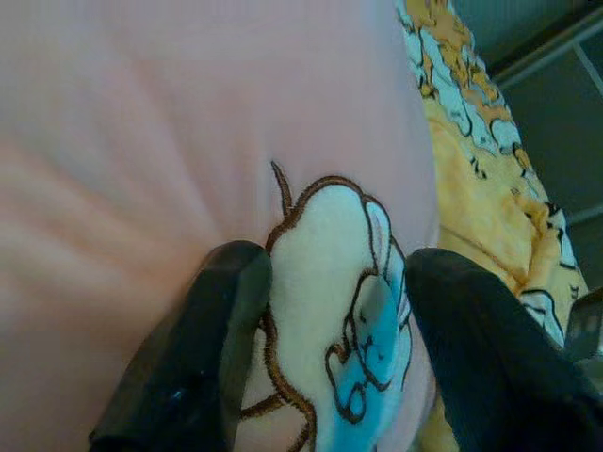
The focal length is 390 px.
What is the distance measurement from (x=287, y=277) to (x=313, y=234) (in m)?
0.017

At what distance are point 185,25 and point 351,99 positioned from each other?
2.78 inches

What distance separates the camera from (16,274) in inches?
2.89

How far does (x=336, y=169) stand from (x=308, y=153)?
0.042ft

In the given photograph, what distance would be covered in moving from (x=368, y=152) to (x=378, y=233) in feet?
0.115

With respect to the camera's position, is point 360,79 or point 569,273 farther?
point 569,273

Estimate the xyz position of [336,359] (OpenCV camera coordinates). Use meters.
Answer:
(0.009, 0.038, 0.110)

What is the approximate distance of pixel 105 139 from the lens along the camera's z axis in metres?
0.087

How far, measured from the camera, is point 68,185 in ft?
0.273

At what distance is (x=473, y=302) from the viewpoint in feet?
0.229

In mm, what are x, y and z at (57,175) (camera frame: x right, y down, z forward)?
(-54, -11, 82)

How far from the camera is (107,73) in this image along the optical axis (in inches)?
3.35

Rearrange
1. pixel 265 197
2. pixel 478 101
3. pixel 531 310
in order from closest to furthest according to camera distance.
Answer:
pixel 265 197
pixel 531 310
pixel 478 101

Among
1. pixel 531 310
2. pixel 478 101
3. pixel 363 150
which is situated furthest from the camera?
pixel 478 101

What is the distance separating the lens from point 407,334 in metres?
0.135

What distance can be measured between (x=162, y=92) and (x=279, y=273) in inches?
2.23

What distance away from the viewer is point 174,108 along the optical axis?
100mm

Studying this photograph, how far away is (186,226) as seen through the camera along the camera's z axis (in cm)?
9.8

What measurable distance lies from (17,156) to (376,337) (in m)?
0.106

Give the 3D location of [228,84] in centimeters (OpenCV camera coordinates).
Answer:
(-2.2, -4.2, 11.1)

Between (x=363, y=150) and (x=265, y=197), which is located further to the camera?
(x=363, y=150)

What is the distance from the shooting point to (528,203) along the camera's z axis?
518 mm

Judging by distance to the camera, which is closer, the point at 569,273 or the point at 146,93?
the point at 146,93
